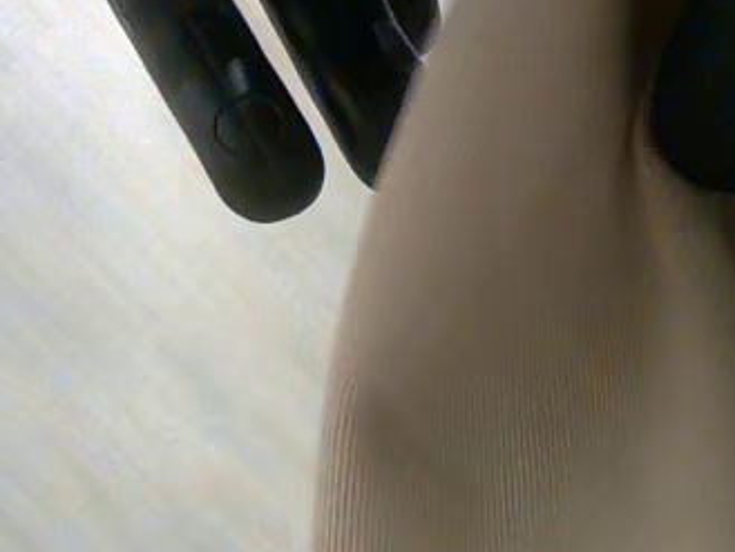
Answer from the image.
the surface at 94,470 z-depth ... 19.3 inches
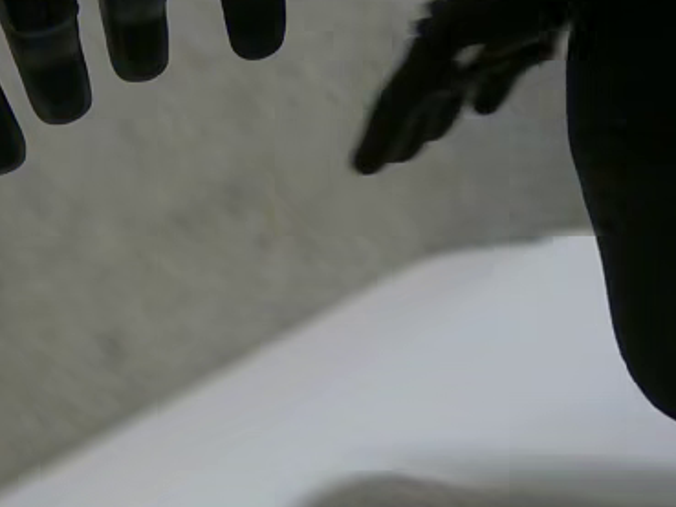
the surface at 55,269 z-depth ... 24.5 inches
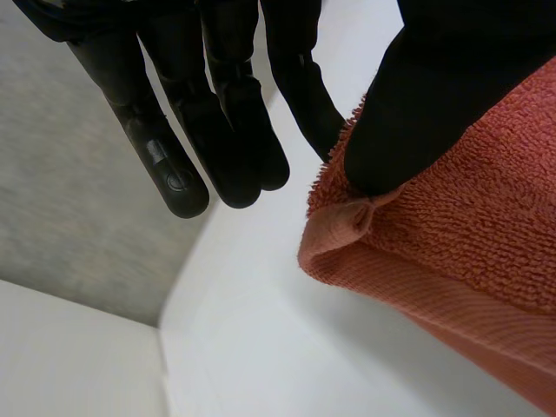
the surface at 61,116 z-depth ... 19.1 inches
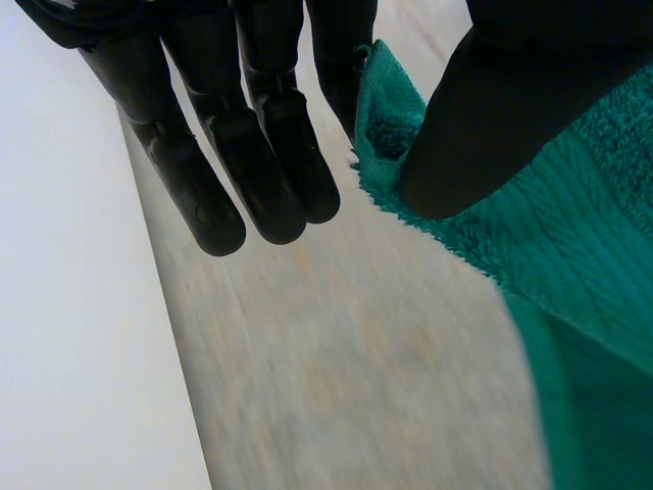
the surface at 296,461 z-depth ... 19.4 inches
